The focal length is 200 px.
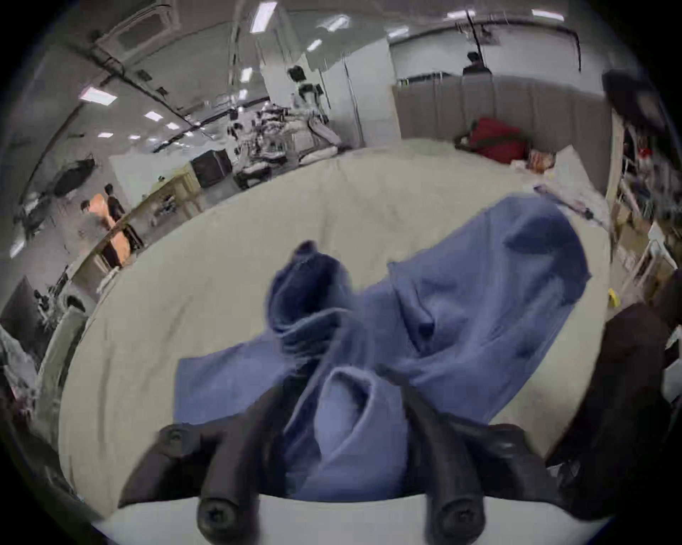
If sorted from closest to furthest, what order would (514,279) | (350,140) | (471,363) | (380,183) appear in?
(471,363) → (514,279) → (380,183) → (350,140)

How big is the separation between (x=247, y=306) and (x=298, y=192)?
16.86 inches

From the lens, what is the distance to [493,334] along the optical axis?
0.140 m

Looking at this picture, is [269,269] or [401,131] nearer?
[269,269]

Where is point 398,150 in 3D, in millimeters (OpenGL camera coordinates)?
(252, 548, -768)

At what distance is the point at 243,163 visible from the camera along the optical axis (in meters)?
3.072

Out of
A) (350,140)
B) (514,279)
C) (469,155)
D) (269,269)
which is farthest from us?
(350,140)

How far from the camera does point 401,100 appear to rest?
83.1cm

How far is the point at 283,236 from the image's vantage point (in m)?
0.353

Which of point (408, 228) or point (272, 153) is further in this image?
point (272, 153)

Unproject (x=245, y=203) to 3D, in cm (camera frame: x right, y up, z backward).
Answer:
(-34.7, 25.4, -65.3)

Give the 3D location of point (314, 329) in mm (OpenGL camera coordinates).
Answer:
(-21, -43, -151)

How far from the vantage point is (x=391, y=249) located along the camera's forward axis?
25.2 centimetres

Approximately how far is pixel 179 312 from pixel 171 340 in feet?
0.199

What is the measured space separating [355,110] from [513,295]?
3.686 m

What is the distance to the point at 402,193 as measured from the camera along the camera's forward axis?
0.388m

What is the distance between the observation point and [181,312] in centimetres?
25.5

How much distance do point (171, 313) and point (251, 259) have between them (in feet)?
0.579

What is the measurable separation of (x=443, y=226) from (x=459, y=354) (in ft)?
0.649

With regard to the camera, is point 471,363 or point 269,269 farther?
point 269,269

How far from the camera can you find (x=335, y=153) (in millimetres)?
2180

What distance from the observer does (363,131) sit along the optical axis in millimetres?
2797

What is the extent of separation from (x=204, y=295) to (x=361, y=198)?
34.9 centimetres
